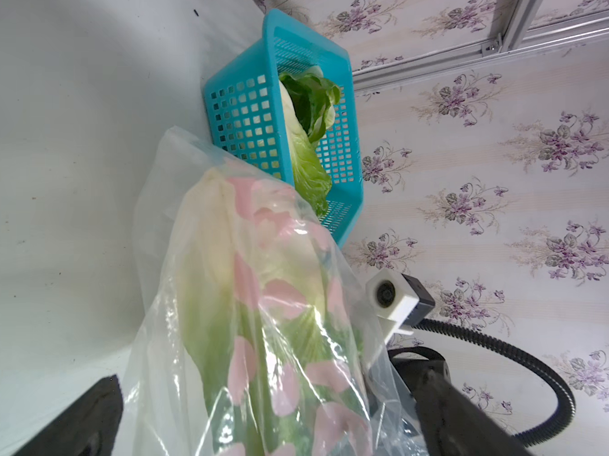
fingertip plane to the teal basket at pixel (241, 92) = 25.6 cm
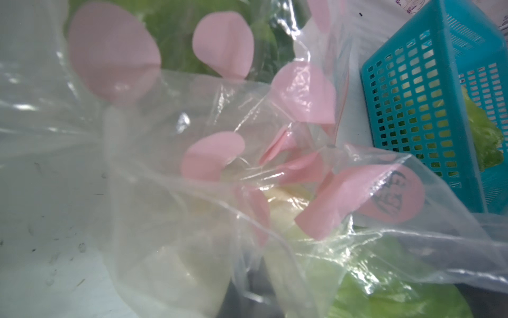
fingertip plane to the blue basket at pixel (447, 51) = 13.4 cm
